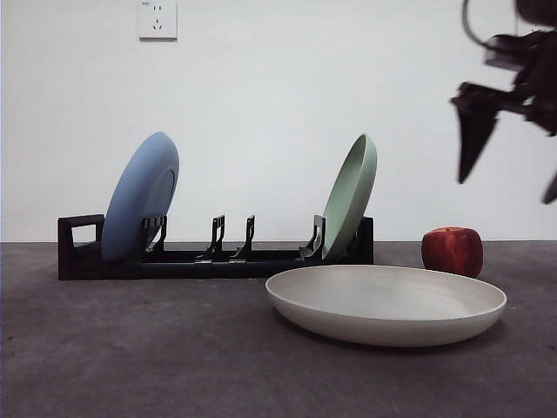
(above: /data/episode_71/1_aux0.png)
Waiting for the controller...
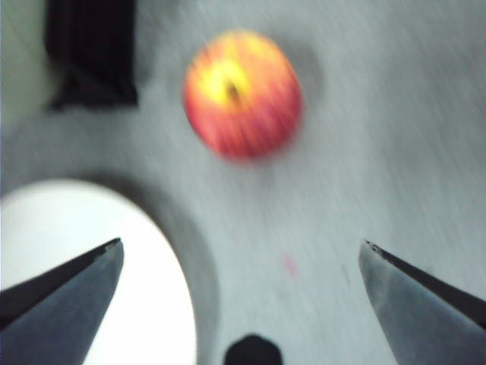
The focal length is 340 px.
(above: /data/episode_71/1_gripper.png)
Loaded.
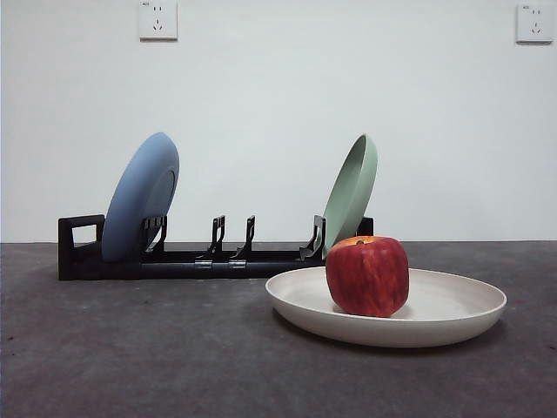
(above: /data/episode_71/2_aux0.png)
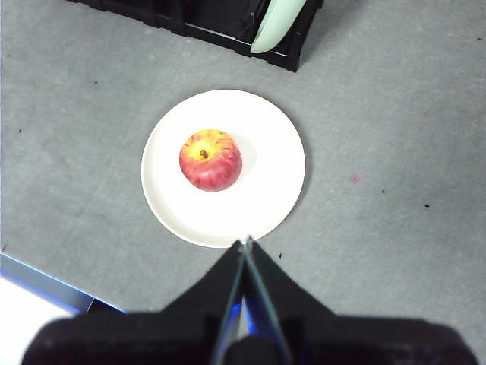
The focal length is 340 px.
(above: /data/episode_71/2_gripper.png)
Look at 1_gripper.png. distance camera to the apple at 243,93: 0.194 meters
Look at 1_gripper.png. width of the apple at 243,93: 0.067 meters
